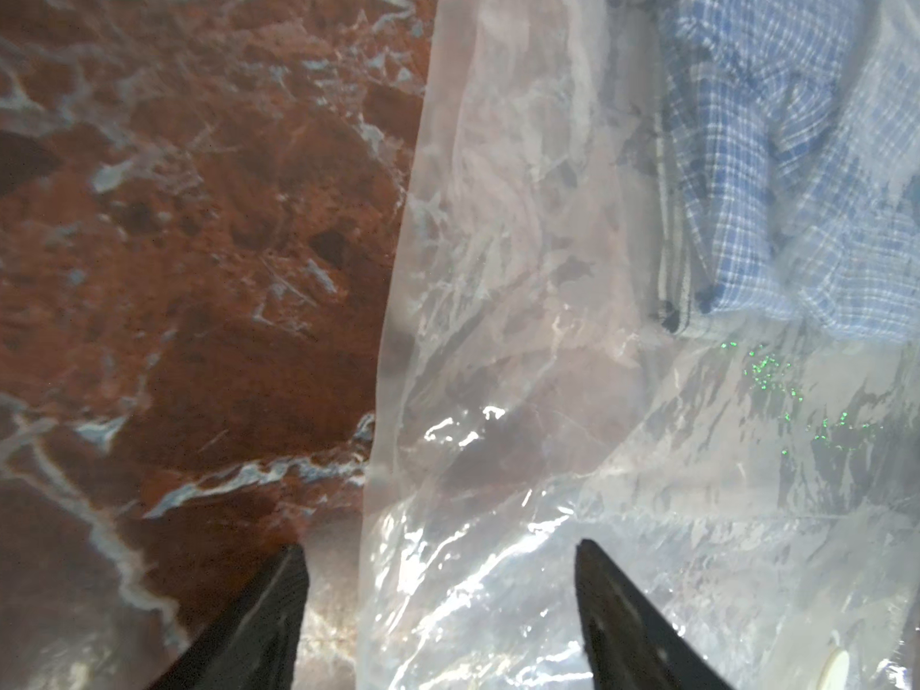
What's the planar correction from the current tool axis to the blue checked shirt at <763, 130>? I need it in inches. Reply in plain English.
The alignment correction needed for the blue checked shirt at <763, 130> in the gripper's frame is 4.4 in right and 3.5 in up.

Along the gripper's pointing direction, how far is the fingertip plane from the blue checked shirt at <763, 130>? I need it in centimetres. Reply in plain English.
Depth-wise, along the approach, the blue checked shirt at <763, 130> lies in front of the fingers by 8.7 cm.

